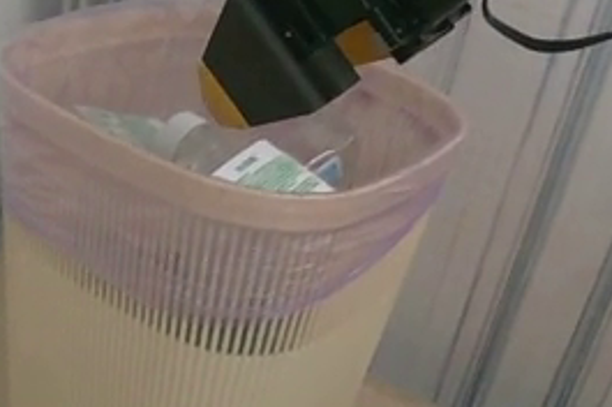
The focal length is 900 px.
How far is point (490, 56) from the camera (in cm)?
73.7
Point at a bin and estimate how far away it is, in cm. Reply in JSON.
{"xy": [195, 315], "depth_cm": 46.4}
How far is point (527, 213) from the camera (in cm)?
76.5
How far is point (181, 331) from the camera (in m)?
0.471
